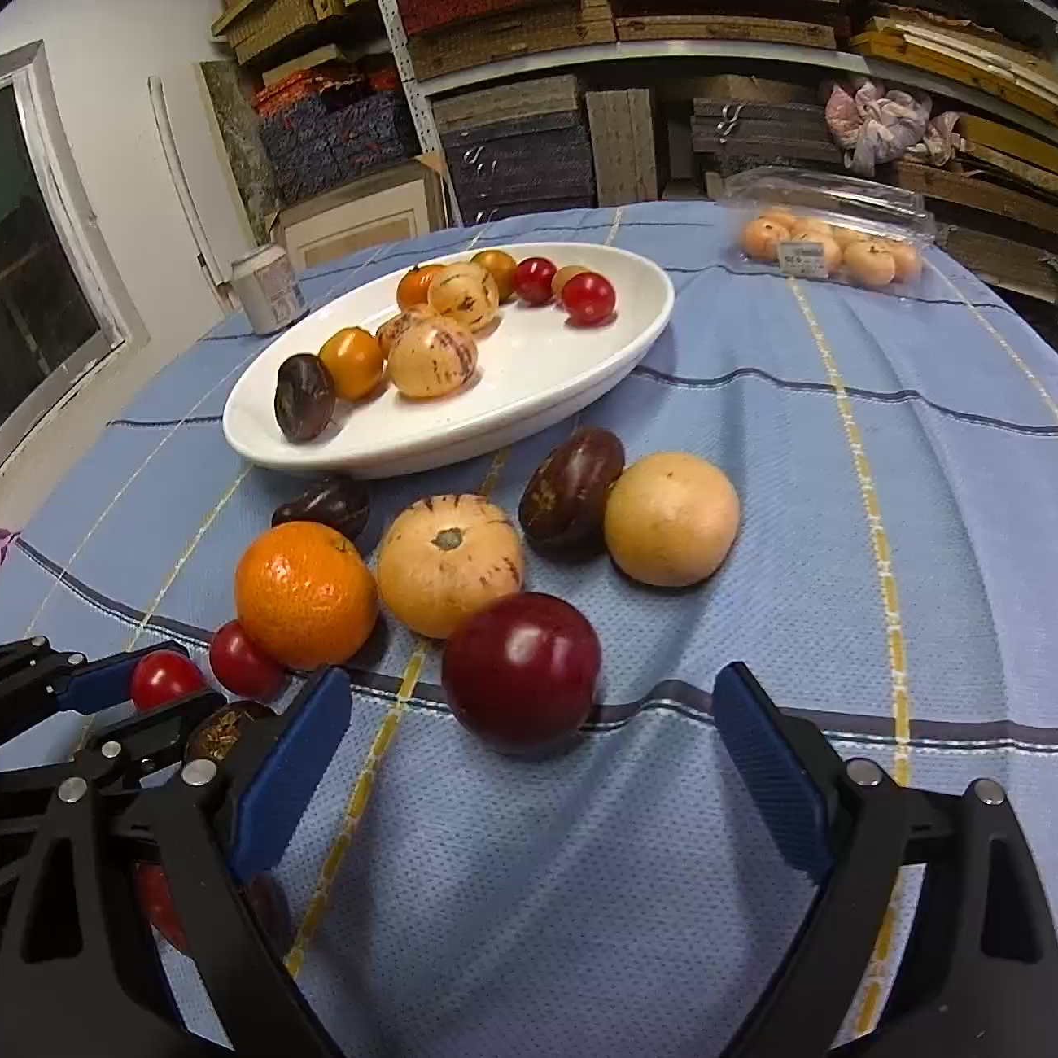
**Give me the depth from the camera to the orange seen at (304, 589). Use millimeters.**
133 mm

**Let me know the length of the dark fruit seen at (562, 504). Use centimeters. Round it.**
4 cm

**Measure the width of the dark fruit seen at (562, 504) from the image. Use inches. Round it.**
1 in

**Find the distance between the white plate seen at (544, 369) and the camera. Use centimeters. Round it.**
24 cm

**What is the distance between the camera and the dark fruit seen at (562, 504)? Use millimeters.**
147 mm

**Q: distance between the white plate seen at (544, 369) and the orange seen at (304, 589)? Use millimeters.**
163 mm

